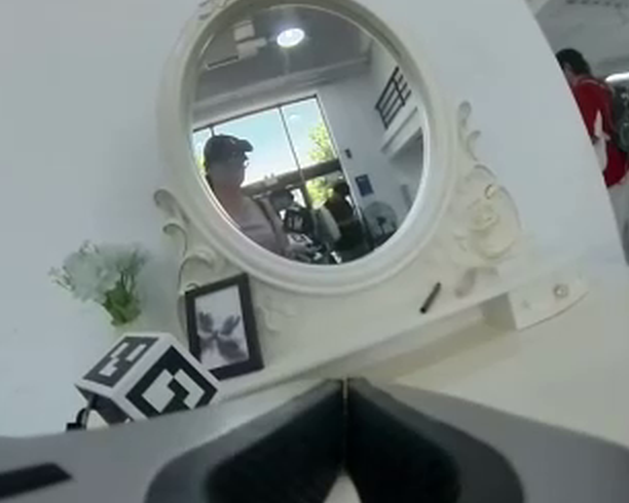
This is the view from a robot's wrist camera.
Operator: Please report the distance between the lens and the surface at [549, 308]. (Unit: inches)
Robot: 16.5 in.
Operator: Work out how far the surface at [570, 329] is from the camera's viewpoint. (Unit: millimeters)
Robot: 361 mm.
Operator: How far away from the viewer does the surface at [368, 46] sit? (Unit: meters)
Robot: 0.572 m.
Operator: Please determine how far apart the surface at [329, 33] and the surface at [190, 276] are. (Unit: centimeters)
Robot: 56.5 cm.
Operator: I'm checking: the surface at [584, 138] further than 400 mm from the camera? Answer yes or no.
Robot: Yes.
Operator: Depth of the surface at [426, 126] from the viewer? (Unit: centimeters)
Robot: 55.2 cm.
